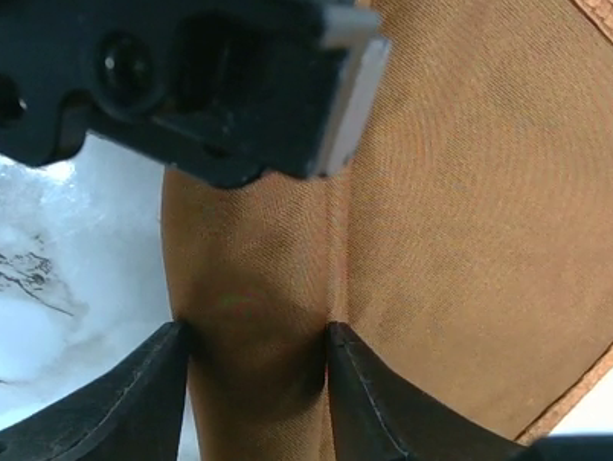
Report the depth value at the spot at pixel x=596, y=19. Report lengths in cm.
15.3 cm

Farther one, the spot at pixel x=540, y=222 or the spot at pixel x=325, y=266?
the spot at pixel x=540, y=222

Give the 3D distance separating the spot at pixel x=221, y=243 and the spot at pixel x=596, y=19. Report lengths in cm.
10.8 cm

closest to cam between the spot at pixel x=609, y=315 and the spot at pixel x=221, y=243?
the spot at pixel x=221, y=243

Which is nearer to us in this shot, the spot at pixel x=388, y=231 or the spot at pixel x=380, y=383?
the spot at pixel x=380, y=383

